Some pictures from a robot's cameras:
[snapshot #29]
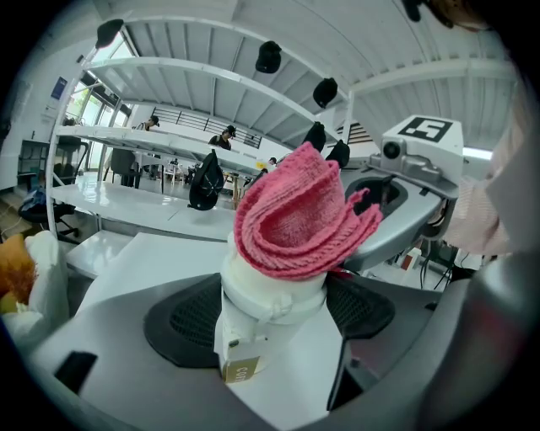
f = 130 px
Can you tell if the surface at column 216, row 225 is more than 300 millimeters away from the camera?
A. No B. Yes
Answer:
B
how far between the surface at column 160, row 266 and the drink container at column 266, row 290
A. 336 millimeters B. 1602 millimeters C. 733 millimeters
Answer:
A
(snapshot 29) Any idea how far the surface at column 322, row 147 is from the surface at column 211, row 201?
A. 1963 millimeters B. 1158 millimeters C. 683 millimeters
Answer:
C
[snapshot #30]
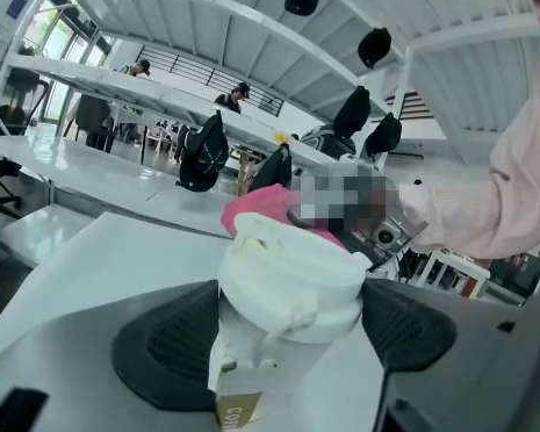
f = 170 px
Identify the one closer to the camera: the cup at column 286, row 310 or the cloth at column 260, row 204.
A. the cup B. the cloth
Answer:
A
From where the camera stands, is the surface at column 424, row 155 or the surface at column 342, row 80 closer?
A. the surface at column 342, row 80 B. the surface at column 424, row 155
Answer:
A
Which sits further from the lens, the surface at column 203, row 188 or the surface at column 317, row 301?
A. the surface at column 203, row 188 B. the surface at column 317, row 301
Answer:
A
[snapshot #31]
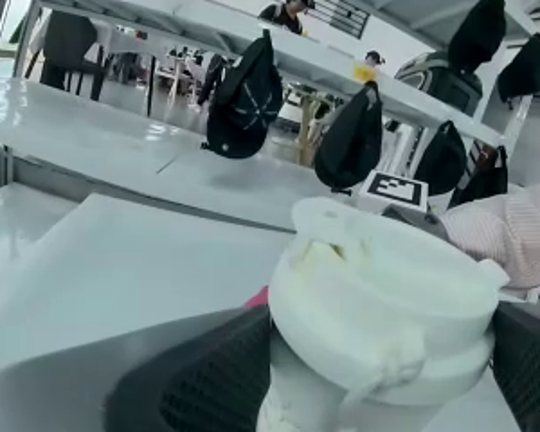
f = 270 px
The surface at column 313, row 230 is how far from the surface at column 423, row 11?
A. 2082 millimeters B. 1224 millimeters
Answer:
B
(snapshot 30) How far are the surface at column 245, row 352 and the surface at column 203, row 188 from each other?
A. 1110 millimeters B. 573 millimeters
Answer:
B
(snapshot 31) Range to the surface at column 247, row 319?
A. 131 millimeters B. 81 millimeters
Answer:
B
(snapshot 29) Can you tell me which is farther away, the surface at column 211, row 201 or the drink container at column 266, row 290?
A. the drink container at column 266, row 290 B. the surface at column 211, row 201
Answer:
B
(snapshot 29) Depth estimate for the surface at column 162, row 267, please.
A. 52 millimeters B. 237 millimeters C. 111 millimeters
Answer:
B
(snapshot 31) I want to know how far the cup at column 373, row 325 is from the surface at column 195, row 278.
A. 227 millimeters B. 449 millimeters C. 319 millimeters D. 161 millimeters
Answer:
C
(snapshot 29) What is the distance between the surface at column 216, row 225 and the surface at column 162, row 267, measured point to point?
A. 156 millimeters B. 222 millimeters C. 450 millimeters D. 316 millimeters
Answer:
C
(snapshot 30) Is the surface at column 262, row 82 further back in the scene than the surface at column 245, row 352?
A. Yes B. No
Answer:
A
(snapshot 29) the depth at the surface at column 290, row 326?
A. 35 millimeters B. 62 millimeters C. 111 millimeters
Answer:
B
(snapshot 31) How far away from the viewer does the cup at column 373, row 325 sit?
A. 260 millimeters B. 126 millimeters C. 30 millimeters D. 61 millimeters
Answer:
D
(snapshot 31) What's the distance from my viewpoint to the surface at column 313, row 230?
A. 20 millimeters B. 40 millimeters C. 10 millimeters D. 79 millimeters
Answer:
D
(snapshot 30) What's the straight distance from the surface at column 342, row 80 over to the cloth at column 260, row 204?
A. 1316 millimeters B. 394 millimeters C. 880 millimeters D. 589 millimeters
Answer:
C
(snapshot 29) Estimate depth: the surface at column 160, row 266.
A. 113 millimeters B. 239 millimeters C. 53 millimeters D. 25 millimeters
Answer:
B
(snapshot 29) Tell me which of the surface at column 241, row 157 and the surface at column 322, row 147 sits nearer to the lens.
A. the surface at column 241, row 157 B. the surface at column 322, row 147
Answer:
A
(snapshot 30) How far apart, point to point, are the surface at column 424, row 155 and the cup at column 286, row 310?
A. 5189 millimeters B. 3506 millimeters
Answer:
A
